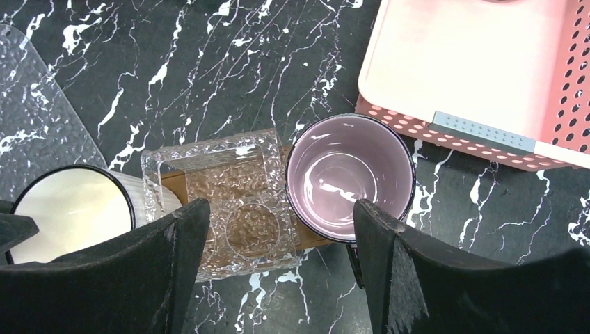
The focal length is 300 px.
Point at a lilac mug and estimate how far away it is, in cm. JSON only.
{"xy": [348, 177], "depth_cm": 28.3}
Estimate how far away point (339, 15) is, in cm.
35.0
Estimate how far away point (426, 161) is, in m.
0.316
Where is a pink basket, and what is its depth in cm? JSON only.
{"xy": [473, 62], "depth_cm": 32.9}
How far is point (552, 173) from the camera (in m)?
0.308
